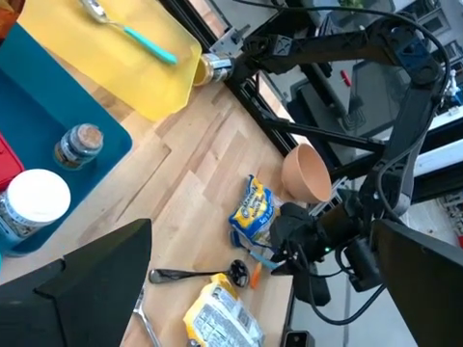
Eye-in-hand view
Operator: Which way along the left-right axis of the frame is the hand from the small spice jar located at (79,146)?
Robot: right
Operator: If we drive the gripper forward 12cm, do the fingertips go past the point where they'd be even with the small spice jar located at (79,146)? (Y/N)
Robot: N
